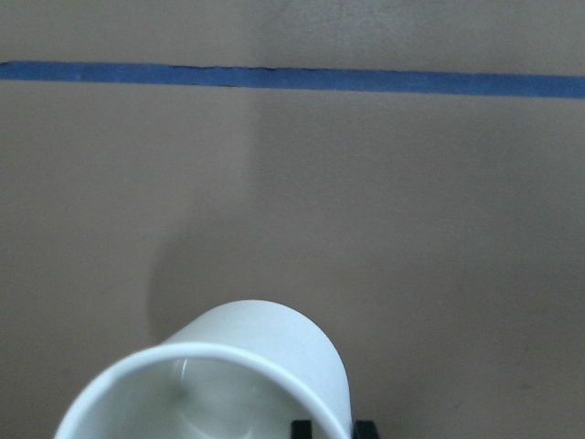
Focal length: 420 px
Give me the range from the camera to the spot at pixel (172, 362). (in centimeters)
19.7cm from the camera.

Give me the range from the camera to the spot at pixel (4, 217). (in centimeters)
21.7cm from the camera.

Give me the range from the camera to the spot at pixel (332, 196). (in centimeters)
20.1cm from the camera.

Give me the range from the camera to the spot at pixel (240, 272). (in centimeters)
20.6cm from the camera.

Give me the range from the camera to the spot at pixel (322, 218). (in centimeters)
20.2cm from the camera.

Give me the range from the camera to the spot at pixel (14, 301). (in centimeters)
21.8cm from the camera.

